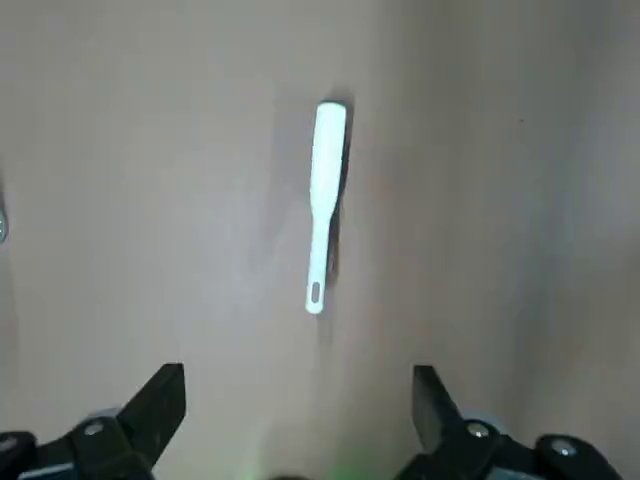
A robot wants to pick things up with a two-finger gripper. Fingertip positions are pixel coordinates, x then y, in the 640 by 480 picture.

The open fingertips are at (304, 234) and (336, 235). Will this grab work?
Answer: Yes

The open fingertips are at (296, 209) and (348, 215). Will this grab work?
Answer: Yes

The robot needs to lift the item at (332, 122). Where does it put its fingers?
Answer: [[303, 204], [342, 207]]

